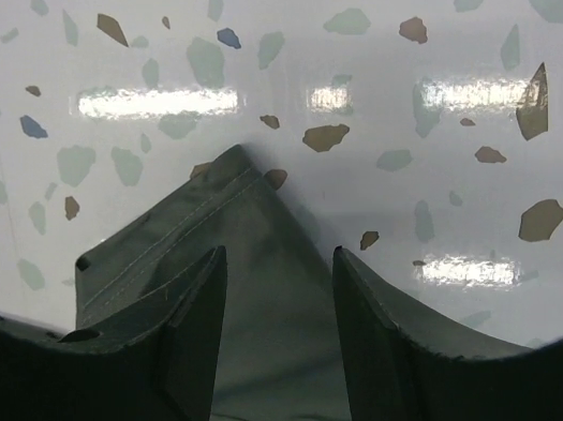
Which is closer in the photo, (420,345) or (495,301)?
(420,345)

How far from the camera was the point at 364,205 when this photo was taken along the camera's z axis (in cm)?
17.9

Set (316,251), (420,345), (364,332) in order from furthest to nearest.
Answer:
(316,251)
(364,332)
(420,345)

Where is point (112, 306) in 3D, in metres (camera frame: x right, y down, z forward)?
(-0.083, 0.048, 0.207)

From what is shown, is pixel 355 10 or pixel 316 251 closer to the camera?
pixel 355 10

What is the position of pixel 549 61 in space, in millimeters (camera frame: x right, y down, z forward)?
(98, -54, 151)

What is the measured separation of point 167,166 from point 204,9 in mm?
69

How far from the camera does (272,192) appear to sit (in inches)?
7.13

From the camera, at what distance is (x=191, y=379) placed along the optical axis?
0.310 ft

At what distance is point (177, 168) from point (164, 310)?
0.373 feet

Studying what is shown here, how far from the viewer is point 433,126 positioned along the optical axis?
165 mm

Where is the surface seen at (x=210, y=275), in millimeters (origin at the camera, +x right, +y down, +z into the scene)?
(-19, 18, 116)

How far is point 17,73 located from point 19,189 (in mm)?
57

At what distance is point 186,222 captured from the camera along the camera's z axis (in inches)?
7.54

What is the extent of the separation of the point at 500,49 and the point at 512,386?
0.488 feet

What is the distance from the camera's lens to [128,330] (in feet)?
0.252

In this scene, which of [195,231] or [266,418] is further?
[266,418]

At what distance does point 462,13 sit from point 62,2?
16.8 cm

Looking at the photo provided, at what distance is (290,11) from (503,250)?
129 mm

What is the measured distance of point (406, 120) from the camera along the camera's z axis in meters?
0.167

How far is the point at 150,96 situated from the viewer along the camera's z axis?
7.36 inches

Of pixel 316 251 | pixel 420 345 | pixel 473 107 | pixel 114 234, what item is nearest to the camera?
pixel 420 345

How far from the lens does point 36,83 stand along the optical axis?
0.197 meters
